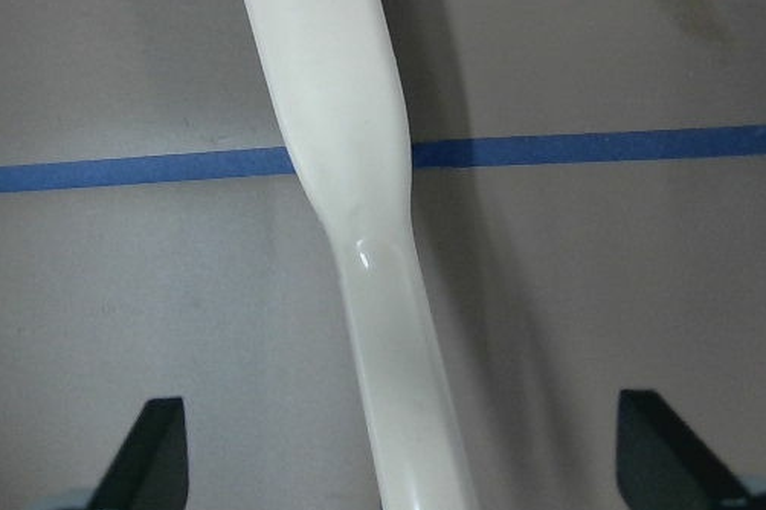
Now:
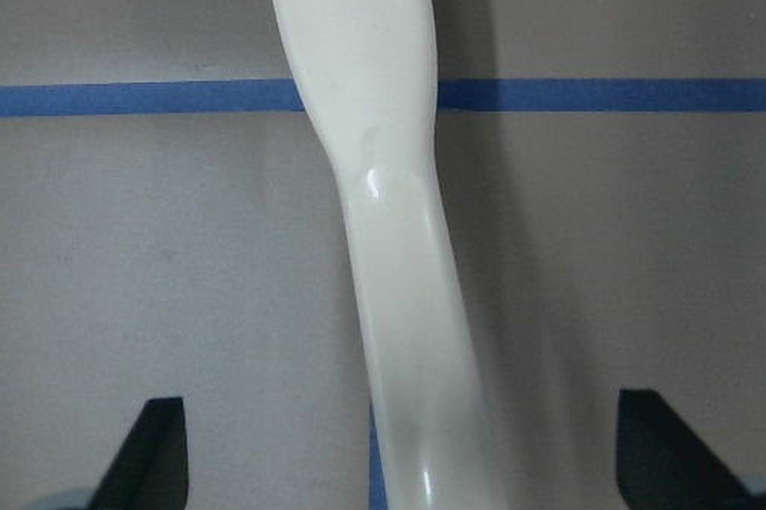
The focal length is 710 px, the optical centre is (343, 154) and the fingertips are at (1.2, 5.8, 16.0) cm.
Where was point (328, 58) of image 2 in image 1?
[319, 148]
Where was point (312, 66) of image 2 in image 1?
[305, 155]
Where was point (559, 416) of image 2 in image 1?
[540, 429]
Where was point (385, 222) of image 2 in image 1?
[372, 285]
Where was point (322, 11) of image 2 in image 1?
[311, 108]
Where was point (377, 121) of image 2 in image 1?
[362, 199]
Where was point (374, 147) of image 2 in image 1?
[361, 222]
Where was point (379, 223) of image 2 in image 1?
[367, 286]
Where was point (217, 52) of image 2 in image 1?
[229, 126]
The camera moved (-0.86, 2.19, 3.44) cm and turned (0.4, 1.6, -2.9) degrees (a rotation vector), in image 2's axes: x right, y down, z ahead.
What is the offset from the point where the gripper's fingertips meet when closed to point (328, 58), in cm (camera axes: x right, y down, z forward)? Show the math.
Same point in image 1: (319, 148)
Lens distortion: small
Corrected for the turn = (319, 148) rotated by (-0.4, -1.6, 2.9) degrees = (299, 151)
Disparity in y = 151 − 58 = 93 px
Pixels from centre = 151 − 154 = -3 px
Depth = (focal length × move down − pixels from centre × move ahead) ÷ disparity = (710 × 2.19 − (-3) × 3.44) ÷ 93 = (1554.9 − (-10.32)) ÷ 93 = 1565.22 ÷ 93 = 16.8 cm
Right of the camera = (x − centre x) × depth ÷ focal length = (328 − 343) × 16.8 ÷ 710 = -0.4 cm
Down from the camera = (y − centre y) × depth ÷ focal length = (58 − 154) × 16.8 ÷ 710 = -2.3 cm
Offset = (right, down, depth) − fingertips = (-0.4, -2.3, 16.8) − (1.2, 5.8, 16.0) = (-1.6, -8.1, 0.8) cm
Is that point where the fingertips would close? no
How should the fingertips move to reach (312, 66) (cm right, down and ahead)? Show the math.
Same point in image 1: (305, 155)
Lens distortion: small
Corrected for the turn = (305, 155) rotated by (-0.4, -1.6, 2.9) degrees = (285, 158)
Disparity in y = 158 − 66 = 92 px
Pixels from centre = 158 − 154 = 4 px
Depth = (focal length × move down − pixels from centre × move ahead) ÷ disparity = (710 × 2.19 − 4 × 3.44) ÷ 92 = (1554.9 − 13.76) ÷ 92 = 1541.14 ÷ 92 = 16.8 cm
Right of the camera = (x − centre x) × depth ÷ focal length = (312 − 343) × 16.8 ÷ 710 = -0.7 cm
Down from the camera = (y − centre y) × depth ÷ focal length = (66 − 154) × 16.8 ÷ 710 = -2.1 cm
Offset = (right, down, depth) − fingertips = (-0.7, -2.1, 16.8) − (1.2, 5.8, 16.0) = (-1.9, -7.9, 0.8) cm
Is that point where the fingertips would close? no
